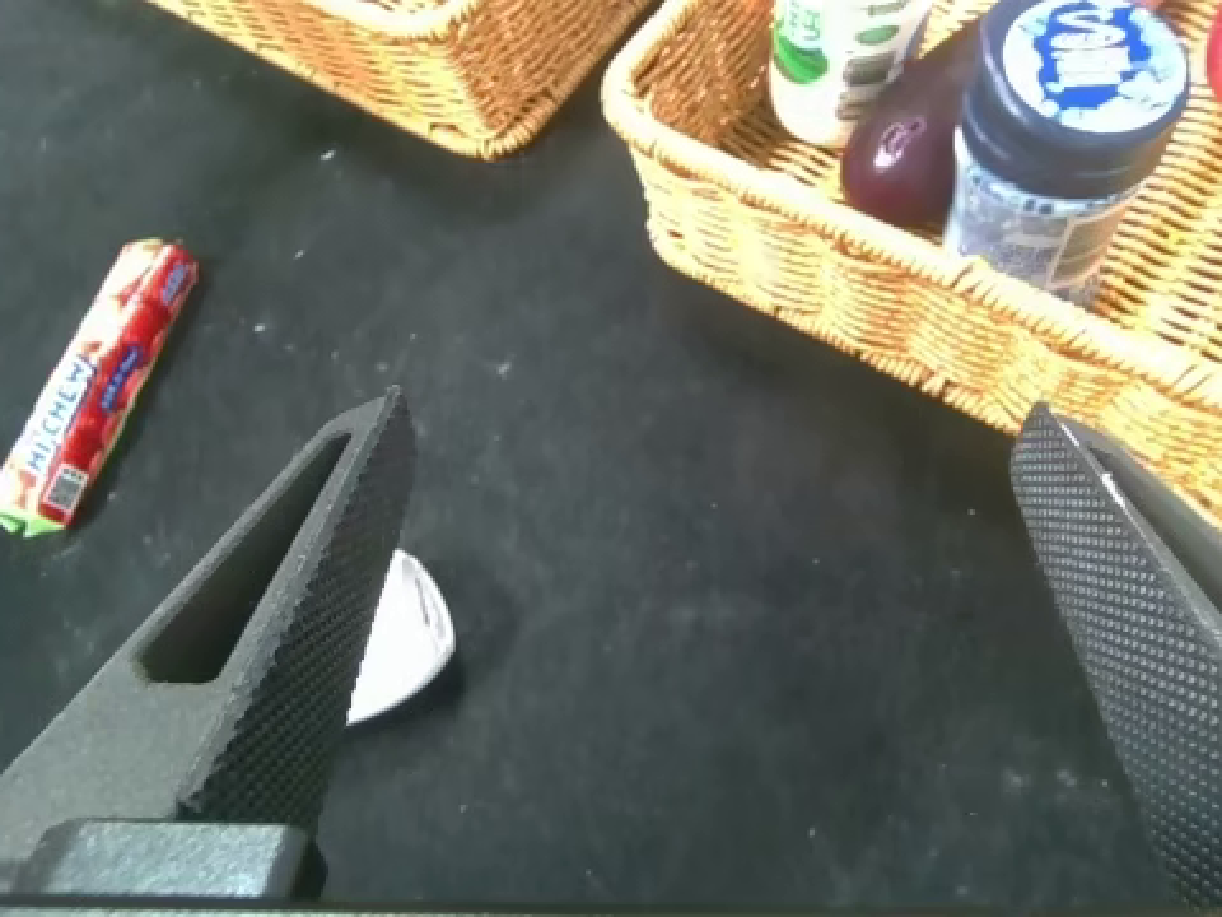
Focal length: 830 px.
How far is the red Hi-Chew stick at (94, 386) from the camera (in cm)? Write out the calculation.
Real size ≈ 13.2 cm
Edge pixels: (16, 532), (171, 245)
Size in pixels = sqrt((171 - 16)^2 + (532 - 245)^2) = 326 px
Depth = focal length * real size / size in pixels = 830 * 13.2 / 326 = 33.6 cm
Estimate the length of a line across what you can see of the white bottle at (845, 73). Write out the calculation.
Real size ≈ 4.4 cm
Edge pixels: (770, 73), (899, 73)
Size in pixels = 899 - 770 = 129 px
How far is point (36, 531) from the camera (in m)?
0.32
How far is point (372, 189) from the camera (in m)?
0.37
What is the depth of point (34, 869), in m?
0.06
